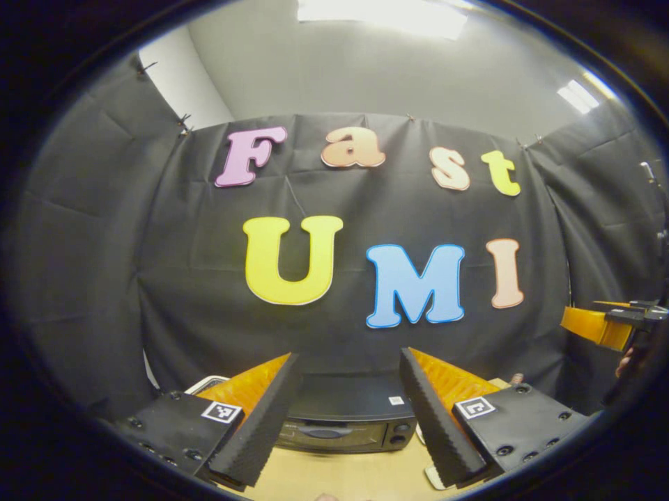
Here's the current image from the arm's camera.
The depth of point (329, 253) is 73.2 cm.
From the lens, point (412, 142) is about 84.7 cm away.
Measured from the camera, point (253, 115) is 217.4 cm away.
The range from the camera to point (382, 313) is 70.6 cm.
